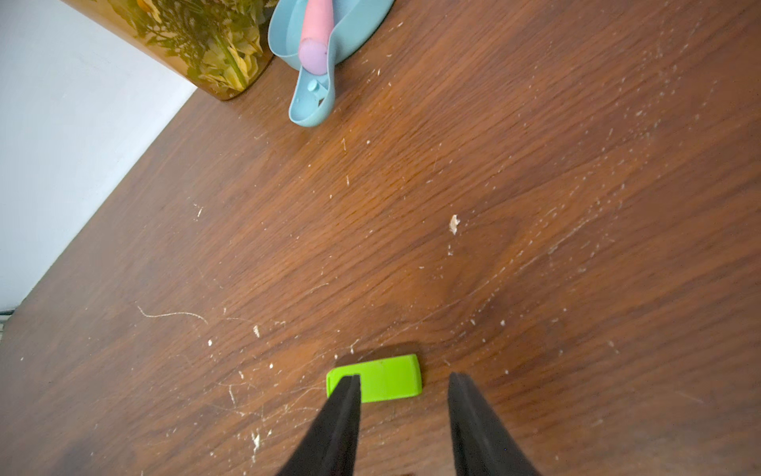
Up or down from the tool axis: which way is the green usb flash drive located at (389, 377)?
down

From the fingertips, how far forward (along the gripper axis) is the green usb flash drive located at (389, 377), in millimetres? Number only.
34

